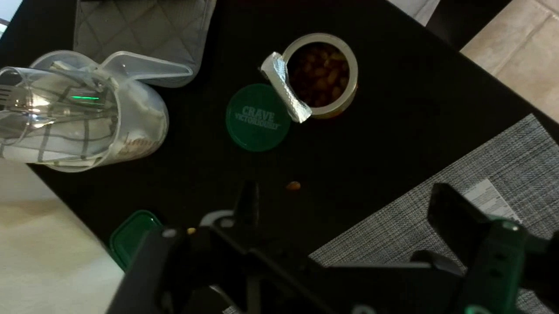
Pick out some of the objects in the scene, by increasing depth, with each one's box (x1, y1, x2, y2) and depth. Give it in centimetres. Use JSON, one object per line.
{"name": "crumpled foil seal", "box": [260, 52, 312, 123], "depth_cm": 32.9}
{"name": "can of nuts", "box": [283, 33, 358, 119], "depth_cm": 33.7}
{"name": "checkered cloth", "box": [310, 115, 559, 314], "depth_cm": 35.1}
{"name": "white paper", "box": [463, 179, 522, 223], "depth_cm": 36.1}
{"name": "checkered cloth", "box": [0, 72, 118, 166], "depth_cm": 37.5}
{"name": "clear plastic pitcher", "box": [0, 51, 192, 172], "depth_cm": 38.2}
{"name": "green round lid", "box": [226, 84, 291, 152], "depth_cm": 41.7}
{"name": "gray quilted pot holder", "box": [73, 0, 216, 88], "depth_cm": 42.5}
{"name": "green plastic container", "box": [109, 210, 162, 271], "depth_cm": 46.9}

